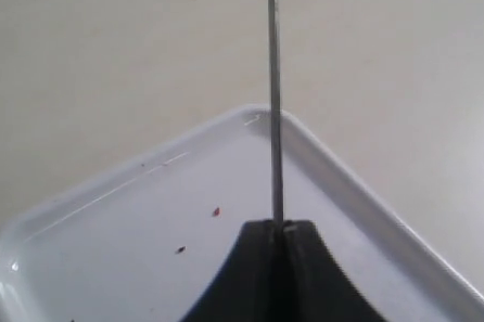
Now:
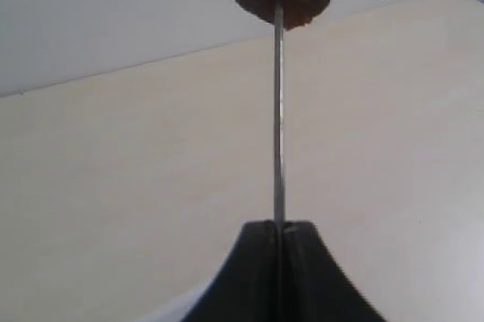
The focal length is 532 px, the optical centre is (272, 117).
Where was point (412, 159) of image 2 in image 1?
[425, 6]
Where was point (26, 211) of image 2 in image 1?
[55, 62]
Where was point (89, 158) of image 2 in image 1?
[107, 16]
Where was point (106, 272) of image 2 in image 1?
[136, 108]
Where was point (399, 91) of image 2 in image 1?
out of view
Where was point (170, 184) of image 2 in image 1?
[188, 36]
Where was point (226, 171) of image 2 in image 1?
[240, 24]
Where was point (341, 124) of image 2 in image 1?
out of view
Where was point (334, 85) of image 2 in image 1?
out of view
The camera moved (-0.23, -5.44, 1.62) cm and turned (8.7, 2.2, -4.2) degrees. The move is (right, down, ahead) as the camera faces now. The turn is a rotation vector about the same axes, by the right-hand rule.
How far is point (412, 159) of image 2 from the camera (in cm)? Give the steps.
In image 1: (425, 6)
Lens distortion: small
With the camera's turn undone = (425, 6) rotated by (-8.7, -2.2, 4.2) degrees = (405, 99)
Parallax in y = 99 − 159 = -60 px
Pixels from centre = 99 − 117 = -18 px
Depth = (focal length × move down − pixels from centre × move ahead) / parallax = (532 × (-5.44) − (-18) × 1.62) / (-60) = (-2894.08 − (-29.16)) / (-60) = -2864.92 / (-60) = 47.7 cm
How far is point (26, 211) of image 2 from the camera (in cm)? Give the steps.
In image 1: (55, 62)
Lens distortion: small
With the camera's turn undone = (55, 62) rotated by (-8.7, -2.2, 4.2) degrees = (34, 126)
Parallax in y = 126 − 211 = -85 px
Pixels from centre = 126 − 117 = 9 px
Depth = (focal length × move down − pixels from centre × move ahead) / parallax = (532 × (-5.44) − 9 × 1.62) / (-85) = (-2894.08 − 14.58) / (-85) = -2908.66 / (-85) = 34.2 cm
